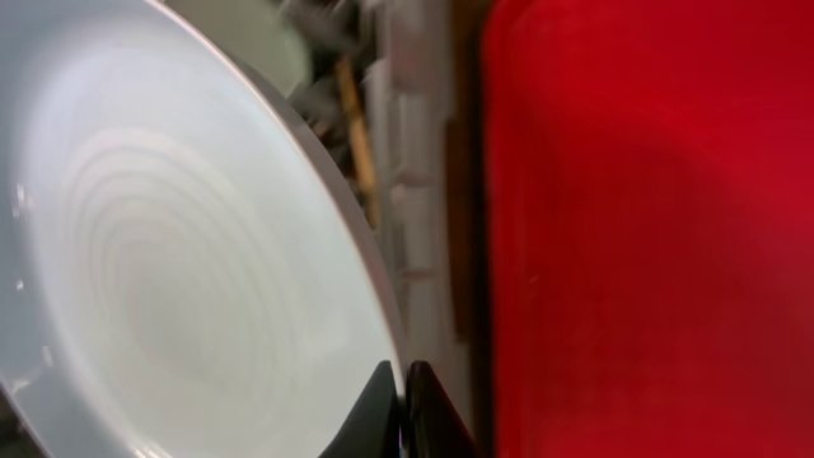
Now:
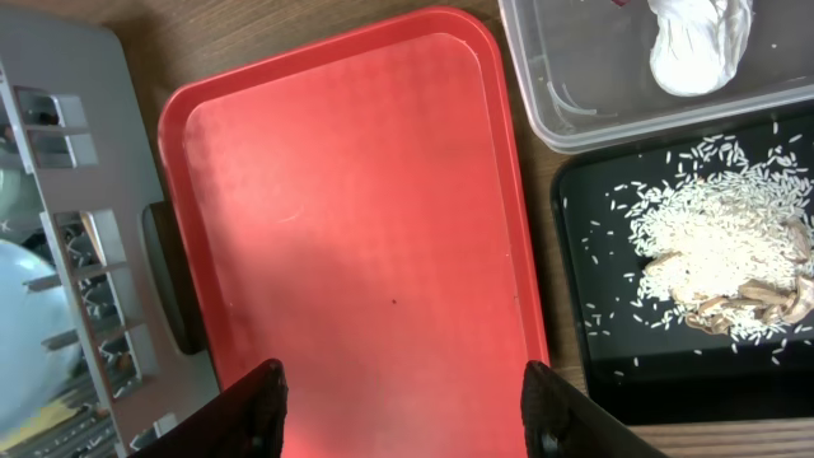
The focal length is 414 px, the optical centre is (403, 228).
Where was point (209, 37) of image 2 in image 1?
out of view
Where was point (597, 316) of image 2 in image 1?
out of view
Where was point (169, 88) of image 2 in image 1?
out of view
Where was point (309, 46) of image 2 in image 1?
out of view
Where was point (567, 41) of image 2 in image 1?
out of view
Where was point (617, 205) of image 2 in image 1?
out of view
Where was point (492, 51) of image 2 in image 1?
out of view
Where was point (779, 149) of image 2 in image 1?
out of view
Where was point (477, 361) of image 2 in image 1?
out of view
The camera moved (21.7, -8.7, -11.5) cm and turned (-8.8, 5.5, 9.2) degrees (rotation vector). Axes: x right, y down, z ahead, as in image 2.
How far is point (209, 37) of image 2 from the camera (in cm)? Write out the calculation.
In image 1: out of view, so can't triangulate
Depth by eye: about 35.4 cm
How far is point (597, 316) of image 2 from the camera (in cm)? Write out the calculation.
In image 1: out of view, so can't triangulate
Depth by eye: about 30.5 cm
